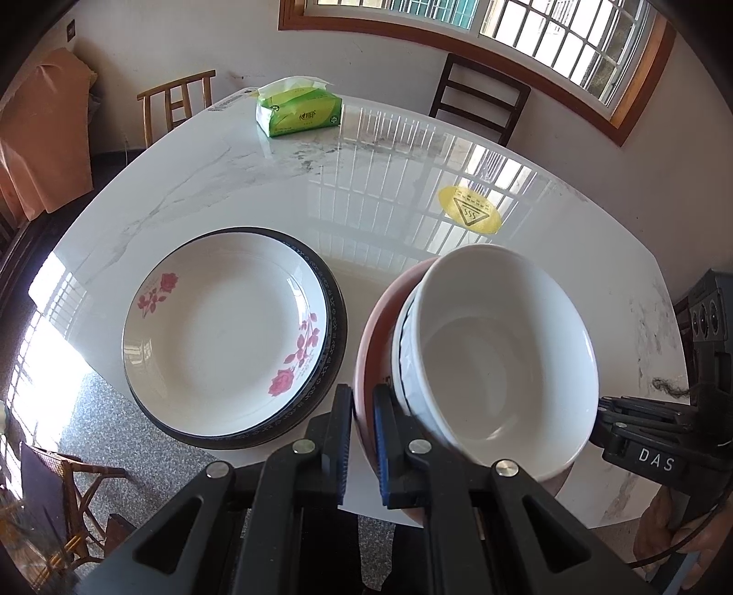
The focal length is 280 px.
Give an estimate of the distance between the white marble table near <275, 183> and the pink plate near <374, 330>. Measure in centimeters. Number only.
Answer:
28.0
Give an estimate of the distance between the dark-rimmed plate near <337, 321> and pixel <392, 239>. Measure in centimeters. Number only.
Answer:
13.2
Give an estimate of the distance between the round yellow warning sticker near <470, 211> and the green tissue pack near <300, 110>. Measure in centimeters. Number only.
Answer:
30.2
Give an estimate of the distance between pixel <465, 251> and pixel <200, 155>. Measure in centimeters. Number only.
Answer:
42.9
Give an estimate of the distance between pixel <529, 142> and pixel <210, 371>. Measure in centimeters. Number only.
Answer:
126.9
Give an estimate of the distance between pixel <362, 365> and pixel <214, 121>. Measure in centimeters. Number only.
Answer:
57.2
